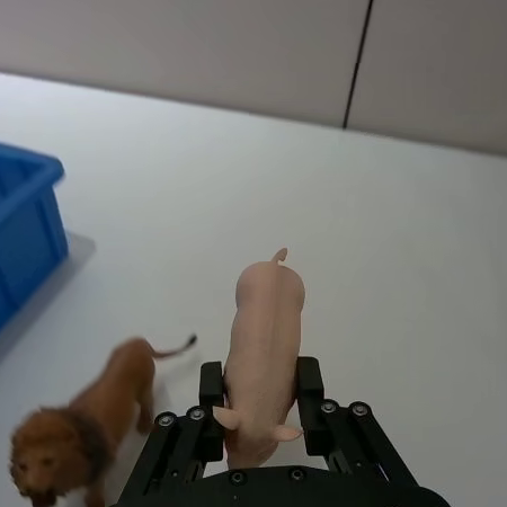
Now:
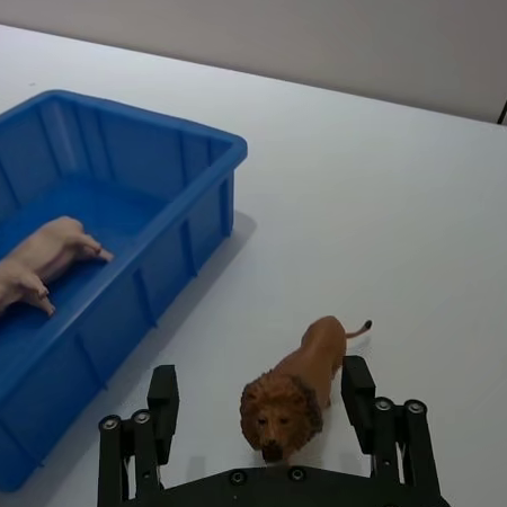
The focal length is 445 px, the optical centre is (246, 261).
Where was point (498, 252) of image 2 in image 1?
[333, 251]
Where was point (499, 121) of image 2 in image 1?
[344, 124]
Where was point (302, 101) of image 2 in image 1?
[154, 114]
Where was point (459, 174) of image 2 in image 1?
[302, 177]
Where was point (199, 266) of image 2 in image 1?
[26, 296]
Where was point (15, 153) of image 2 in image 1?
out of view
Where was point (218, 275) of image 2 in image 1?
[47, 303]
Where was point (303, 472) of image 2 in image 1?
on the gripper
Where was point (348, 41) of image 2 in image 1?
[195, 52]
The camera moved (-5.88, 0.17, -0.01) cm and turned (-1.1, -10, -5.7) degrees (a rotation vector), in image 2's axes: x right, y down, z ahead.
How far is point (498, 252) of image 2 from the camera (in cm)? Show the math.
Same point in image 1: (333, 251)
Lens distortion: small
With the camera's turn undone = (333, 251) rotated by (1.1, 10, 5.7) degrees = (418, 255)
Parallax in x = 418 - 498 = -80 px
Pixels from centre = 418 - 246 = 172 px
Depth = (focal length * move right - pixels from centre * move ahead) / parallax = (445 * (-5.88) - 172 * (-0.01)) / (-80) = (-2616.6 - (-1.72)) / (-80) = -2614.88 / (-80) = 32.7 cm
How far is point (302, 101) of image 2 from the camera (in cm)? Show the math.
Same point in image 1: (154, 114)
Lens distortion: small
With the camera's turn undone = (154, 114) rotated by (1.1, 10, 5.7) degrees = (248, 103)
Parallax in x = 248 - 302 = -54 px
Pixels from centre = 248 - 246 = 2 px
Depth = (focal length * move right - pixels from centre * move ahead) / parallax = (445 * (-5.88) - 2 * (-0.01)) / (-54) = (-2616.6 - (-0.02)) / (-54) = -2616.58 / (-54) = 48.5 cm
